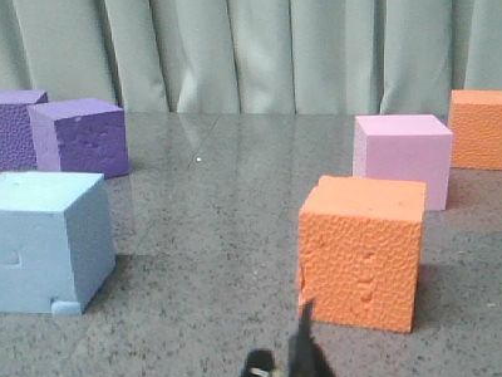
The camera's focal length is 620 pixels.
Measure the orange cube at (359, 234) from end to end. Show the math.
Real size ≈ 8.2 cm
Edges: (352, 325), (364, 178)
Size in pixels = √((364 − 352)² + (325 − 178)²) = 147 px
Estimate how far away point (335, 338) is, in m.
0.307
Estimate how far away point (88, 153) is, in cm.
51.9
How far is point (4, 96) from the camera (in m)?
0.564
